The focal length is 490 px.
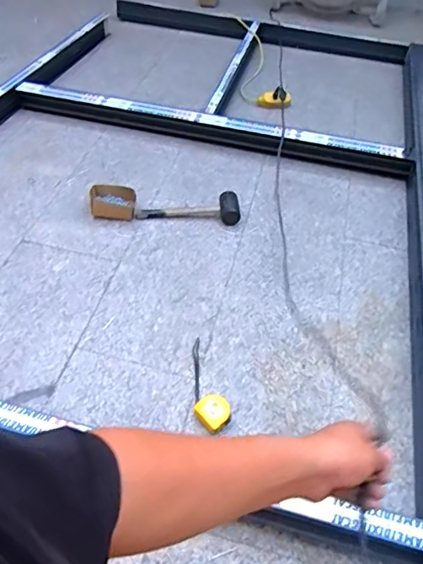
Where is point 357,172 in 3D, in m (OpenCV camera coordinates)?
(0.507, -0.381, 1.713)

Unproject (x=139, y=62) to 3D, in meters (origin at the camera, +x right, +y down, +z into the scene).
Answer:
(-0.319, -0.968, 2.139)

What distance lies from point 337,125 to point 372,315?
0.97m

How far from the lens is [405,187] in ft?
5.52

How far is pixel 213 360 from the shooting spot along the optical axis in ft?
3.77

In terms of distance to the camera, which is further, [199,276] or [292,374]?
[199,276]

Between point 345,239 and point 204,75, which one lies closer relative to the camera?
point 345,239

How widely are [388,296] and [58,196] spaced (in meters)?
1.01

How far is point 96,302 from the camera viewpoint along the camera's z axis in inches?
48.65

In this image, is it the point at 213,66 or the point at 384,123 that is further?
the point at 213,66

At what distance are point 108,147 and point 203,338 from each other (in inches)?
34.24

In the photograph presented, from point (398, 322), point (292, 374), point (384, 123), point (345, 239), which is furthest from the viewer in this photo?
point (384, 123)

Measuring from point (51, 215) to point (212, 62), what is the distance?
3.867 feet

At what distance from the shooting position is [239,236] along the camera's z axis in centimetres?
143.4

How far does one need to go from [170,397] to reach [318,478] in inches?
24.31

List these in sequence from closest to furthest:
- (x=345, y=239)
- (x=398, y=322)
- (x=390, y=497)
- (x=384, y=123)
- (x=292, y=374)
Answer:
(x=390, y=497)
(x=292, y=374)
(x=398, y=322)
(x=345, y=239)
(x=384, y=123)

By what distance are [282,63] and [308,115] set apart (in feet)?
1.30

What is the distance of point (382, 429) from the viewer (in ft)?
2.01

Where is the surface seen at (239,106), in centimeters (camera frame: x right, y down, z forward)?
(11.5, -71.9, 200.1)

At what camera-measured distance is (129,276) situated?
1.30 m

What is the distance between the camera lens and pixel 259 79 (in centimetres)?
210.6

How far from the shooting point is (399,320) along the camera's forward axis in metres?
1.28

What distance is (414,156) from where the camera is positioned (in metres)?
1.64
